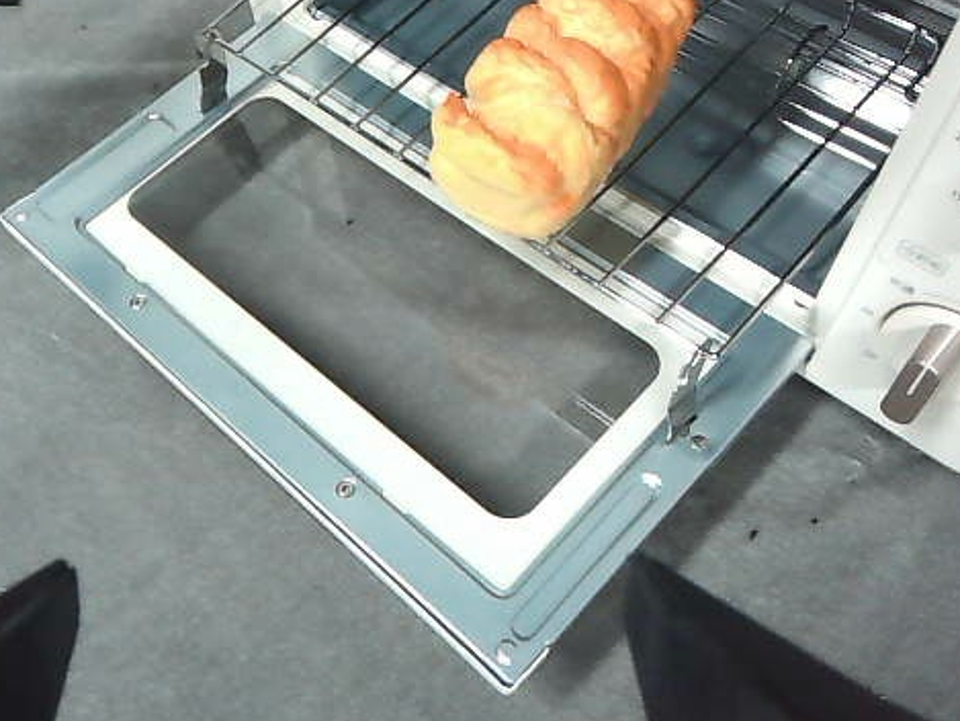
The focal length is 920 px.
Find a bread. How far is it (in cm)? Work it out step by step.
Pixel: (563, 91)
Edge pixels: (503, 37), (633, 139)
Size in pixels = sqrt((633 - 503)^2 + (139 - 37)^2) = 165 px
True size ≈ 5.6 cm
Distance from the camera = focal length * true size / size in pixels = 920 * 5.6 / 165 = 31.2 cm
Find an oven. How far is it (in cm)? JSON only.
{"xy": [490, 404], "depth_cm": 37.6}
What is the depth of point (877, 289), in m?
0.279
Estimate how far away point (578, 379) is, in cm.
37.6
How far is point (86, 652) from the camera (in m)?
0.345
